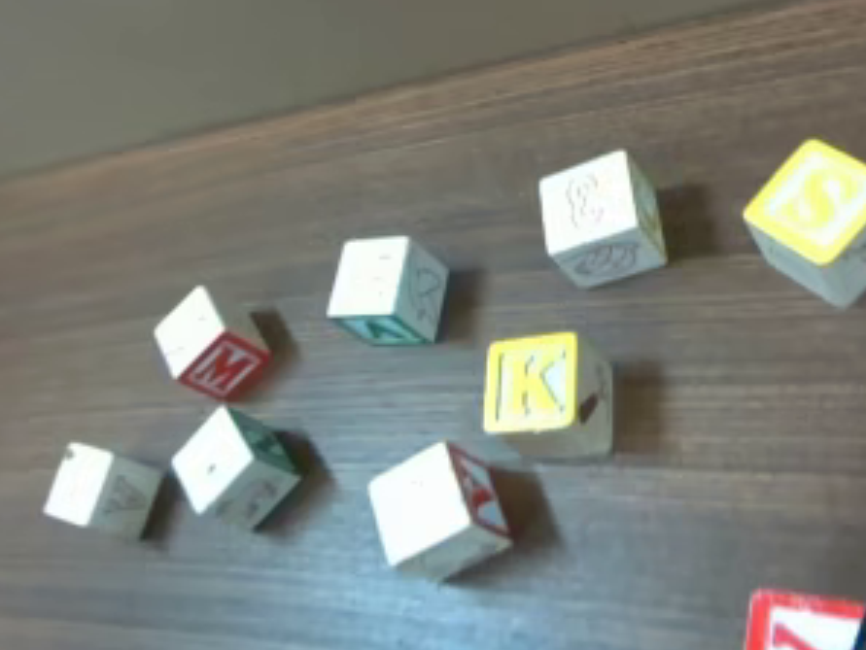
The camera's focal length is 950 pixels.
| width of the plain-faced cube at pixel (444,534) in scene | 1.5 inches |
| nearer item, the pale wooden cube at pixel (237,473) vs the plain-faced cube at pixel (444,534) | the plain-faced cube |
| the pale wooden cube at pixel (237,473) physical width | 1.5 inches |
